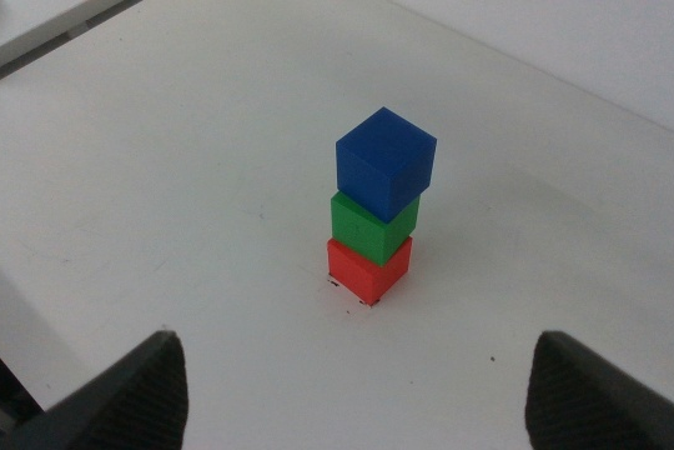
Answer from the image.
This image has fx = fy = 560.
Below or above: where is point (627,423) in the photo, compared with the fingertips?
Below
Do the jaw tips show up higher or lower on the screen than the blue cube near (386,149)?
Lower
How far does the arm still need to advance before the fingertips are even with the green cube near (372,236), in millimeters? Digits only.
283
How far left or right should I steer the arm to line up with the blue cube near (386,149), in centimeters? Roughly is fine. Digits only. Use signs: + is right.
3
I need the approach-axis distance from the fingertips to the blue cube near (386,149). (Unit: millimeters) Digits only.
264
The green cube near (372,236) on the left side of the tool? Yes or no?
No
